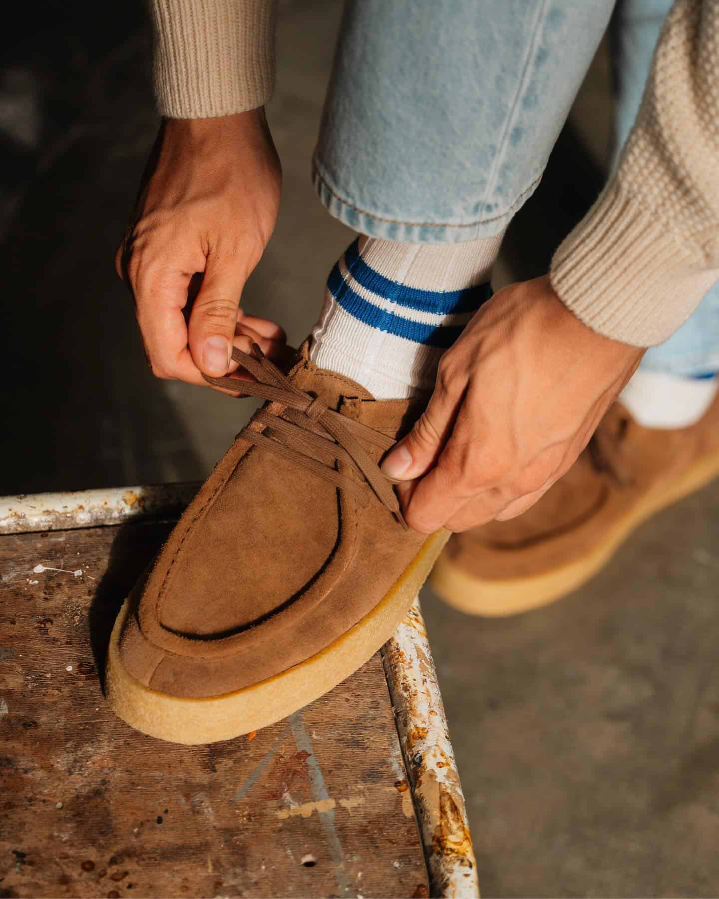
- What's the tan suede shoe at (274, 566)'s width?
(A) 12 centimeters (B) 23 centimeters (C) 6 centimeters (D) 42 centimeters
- A
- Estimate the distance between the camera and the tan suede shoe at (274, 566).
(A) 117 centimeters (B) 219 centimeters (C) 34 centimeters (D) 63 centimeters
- D
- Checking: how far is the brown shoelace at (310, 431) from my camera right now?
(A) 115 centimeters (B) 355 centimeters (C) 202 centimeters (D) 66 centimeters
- D
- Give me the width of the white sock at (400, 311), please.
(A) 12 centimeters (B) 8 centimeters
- B
